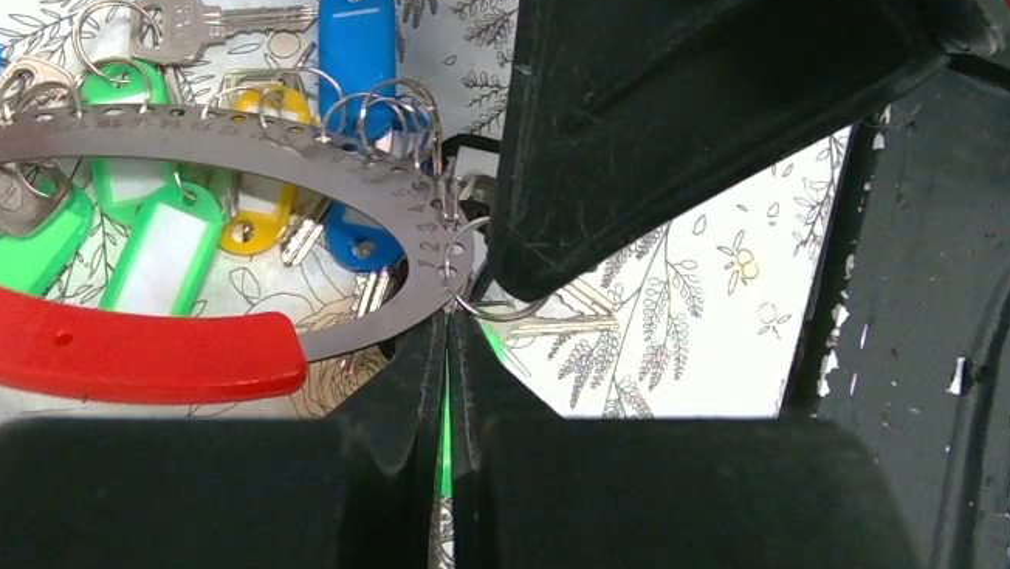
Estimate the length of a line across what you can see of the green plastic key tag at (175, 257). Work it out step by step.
Actual size: about 2.1 cm
Endpoints: (129, 237), (206, 271)
Size in the image = sqrt((206 - 129)^2 + (271 - 237)^2) = 84 px
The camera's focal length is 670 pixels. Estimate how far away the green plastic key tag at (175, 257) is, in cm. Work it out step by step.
Distance from the camera = focal length * actual size / size in the image = 670 * 2.1 / 84 = 16.8 cm
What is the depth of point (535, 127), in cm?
11.9
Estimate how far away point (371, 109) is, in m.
0.178
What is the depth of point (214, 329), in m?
0.132
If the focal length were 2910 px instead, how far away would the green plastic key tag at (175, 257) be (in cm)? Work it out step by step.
Distance from the camera = focal length * actual size / size in the image = 2910 * 2.1 / 84 = 72.8 cm
